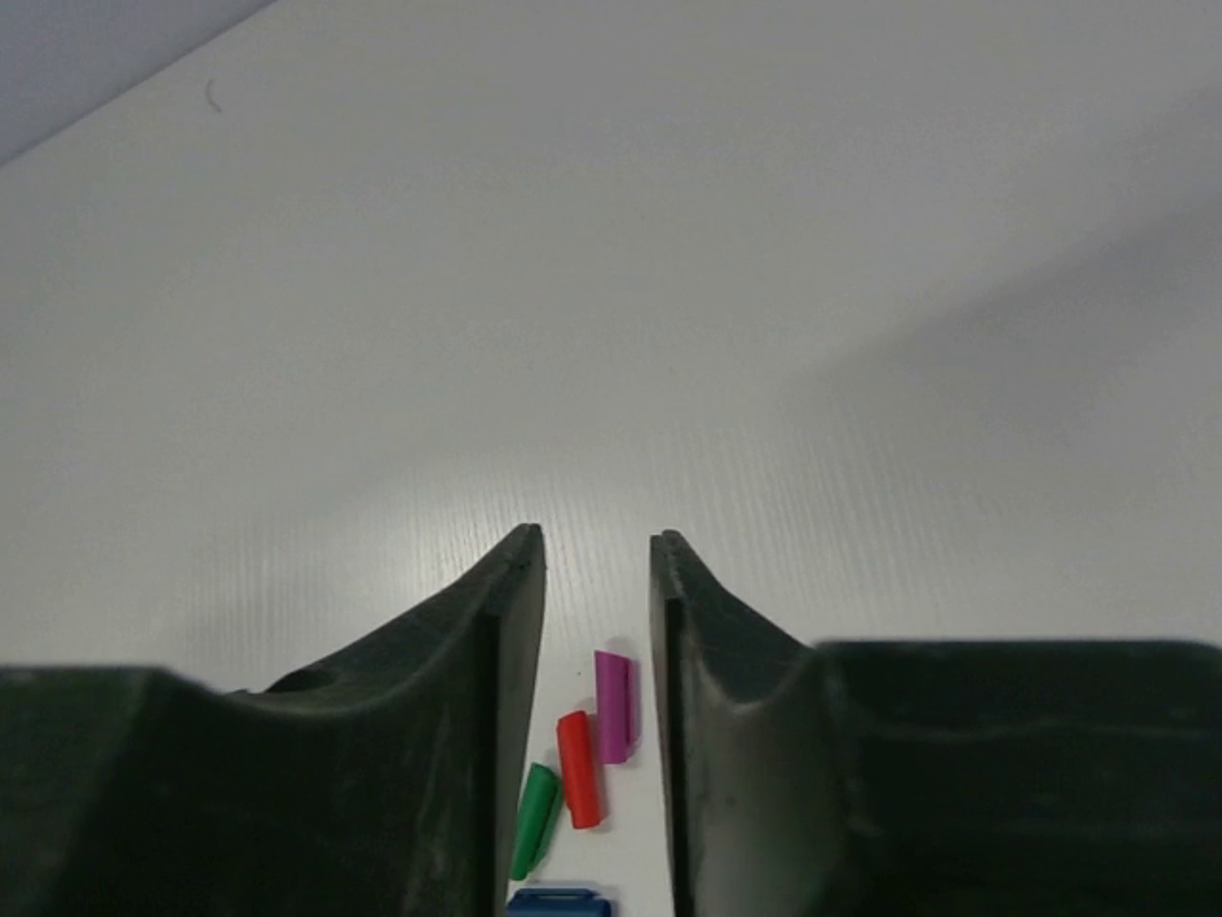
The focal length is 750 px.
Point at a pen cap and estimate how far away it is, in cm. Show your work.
Position in the image: (577, 768)
Opposite edges: (572, 711), (587, 827)
Size in pixels = √((587 - 572)² + (827 - 711)²) = 117 px
True size ≈ 4.2 cm
Depth = focal length · true size / size in pixels = 750 · 4.2 / 117 = 26.9 cm
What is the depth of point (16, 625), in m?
0.44
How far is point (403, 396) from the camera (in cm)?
37.8
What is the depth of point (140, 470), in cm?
43.8
